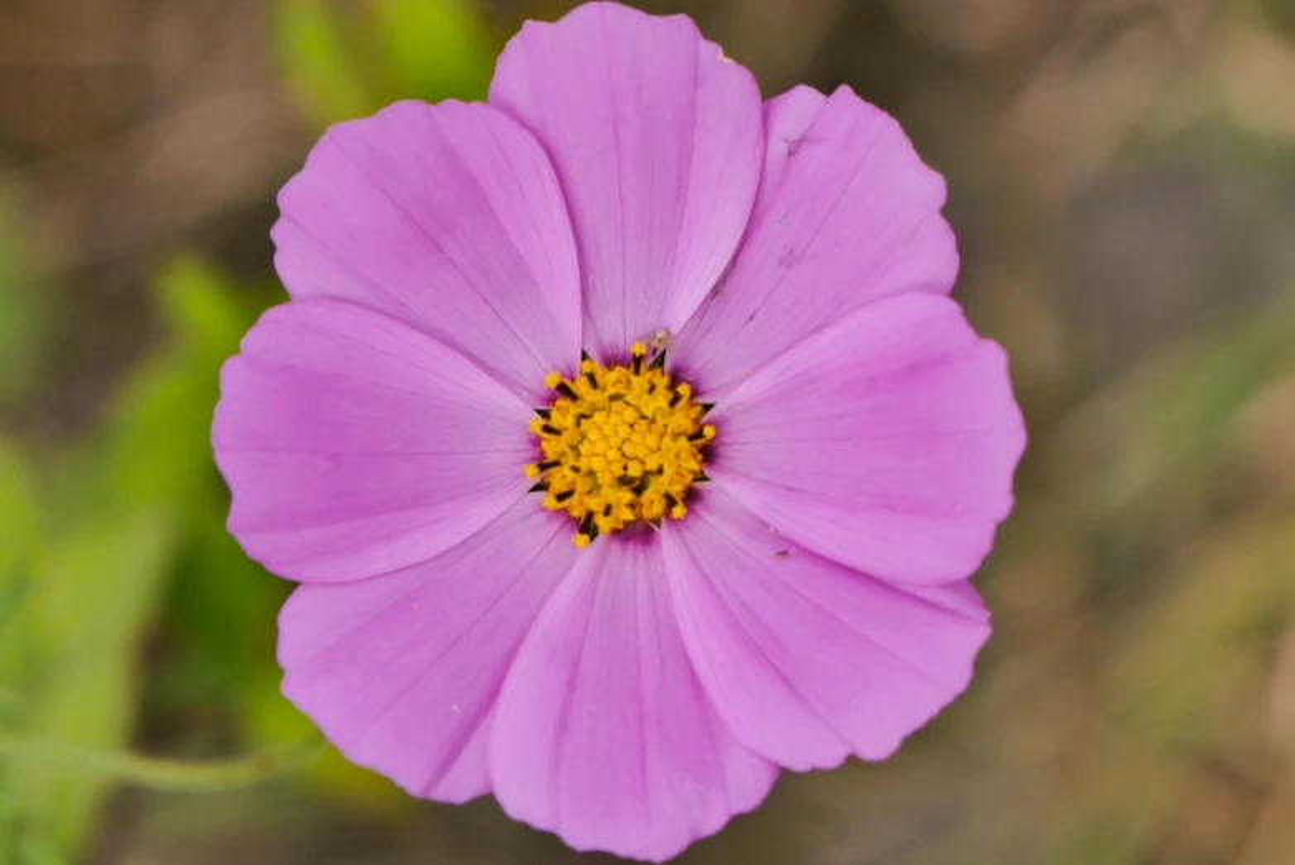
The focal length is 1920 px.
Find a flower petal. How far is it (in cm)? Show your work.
Location: (616, 720)
Endpoints: (583, 557), (649, 859)
Apparent size = √((649 - 583)² + (859 - 557)²) = 309 px
True size ≈ 2.5 cm
Distance = focal length × true size / apparent size = 1920 × 2.5 / 309 = 15.5 cm
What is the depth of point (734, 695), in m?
0.156
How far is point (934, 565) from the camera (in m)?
0.152
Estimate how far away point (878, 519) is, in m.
0.156
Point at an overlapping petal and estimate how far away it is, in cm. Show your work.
Location: (812, 640)
Endpoints: (666, 567), (951, 700)
Apparent size = √((951 - 666)² + (700 - 567)²) = 315 px
True size ≈ 2.6 cm
Distance = focal length × true size / apparent size = 1920 × 2.6 / 315 = 15.8 cm
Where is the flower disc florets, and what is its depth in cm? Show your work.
Location: (620, 444)
Endpoints: (567, 511), (671, 376)
Apparent size = √((671 - 567)² + (511 - 376)²) = 170 px
True size ≈ 1.5 cm
Distance = focal length × true size / apparent size = 1920 × 1.5 / 170 = 16.9 cm
